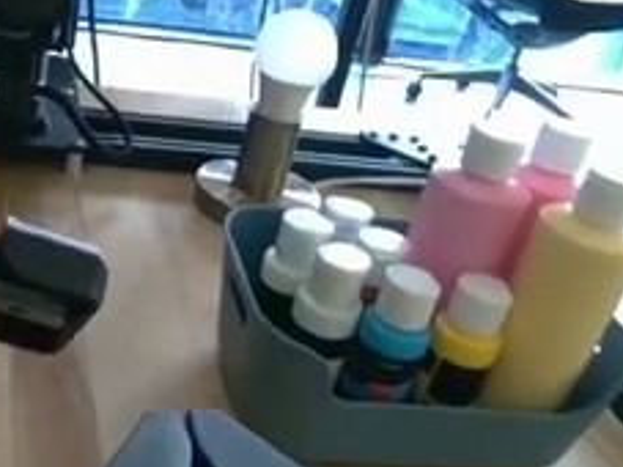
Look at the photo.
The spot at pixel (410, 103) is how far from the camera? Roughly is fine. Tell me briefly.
The depth of the spot at pixel (410, 103) is 3677 mm.

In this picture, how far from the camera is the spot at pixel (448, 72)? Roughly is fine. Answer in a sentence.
Relative to the camera, the spot at pixel (448, 72) sits at a depth of 3823 mm.

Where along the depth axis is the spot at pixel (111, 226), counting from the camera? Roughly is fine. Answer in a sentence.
The spot at pixel (111, 226) has a depth from the camera of 626 mm.

